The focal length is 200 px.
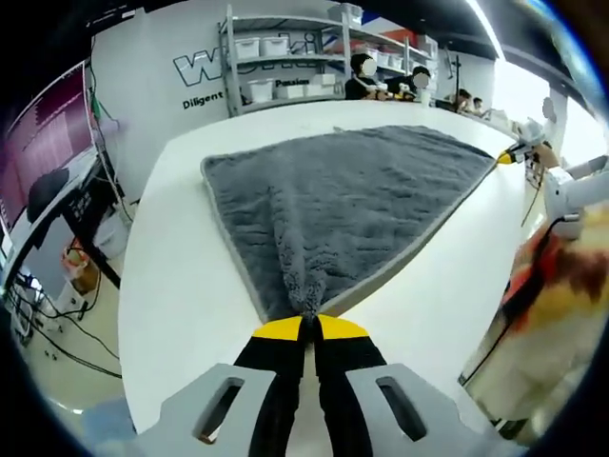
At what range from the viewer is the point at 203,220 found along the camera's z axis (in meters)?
0.23

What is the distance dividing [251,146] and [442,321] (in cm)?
47.4

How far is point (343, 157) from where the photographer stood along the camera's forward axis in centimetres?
31.7

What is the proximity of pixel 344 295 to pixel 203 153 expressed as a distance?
49.3cm

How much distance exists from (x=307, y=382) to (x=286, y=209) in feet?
0.52

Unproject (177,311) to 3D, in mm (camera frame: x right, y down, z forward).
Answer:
(-110, 70, 133)

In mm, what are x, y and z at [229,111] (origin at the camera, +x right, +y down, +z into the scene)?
(-1025, -1527, 2192)

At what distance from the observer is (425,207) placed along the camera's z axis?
0.22 metres

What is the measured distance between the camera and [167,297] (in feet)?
0.47

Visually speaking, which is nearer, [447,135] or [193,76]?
[447,135]

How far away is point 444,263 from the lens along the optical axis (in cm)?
15.5

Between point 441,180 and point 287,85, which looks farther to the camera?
point 287,85

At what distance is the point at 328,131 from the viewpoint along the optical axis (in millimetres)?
482

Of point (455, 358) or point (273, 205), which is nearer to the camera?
point (455, 358)

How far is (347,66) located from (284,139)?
2554 mm

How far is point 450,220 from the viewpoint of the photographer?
0.20m

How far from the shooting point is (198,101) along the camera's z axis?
6.179ft

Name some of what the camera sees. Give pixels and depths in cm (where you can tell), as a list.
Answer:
- monitor (48, 133)
- white table (180, 276): 16.1 cm
- grey plush towel (352, 200): 22.8 cm
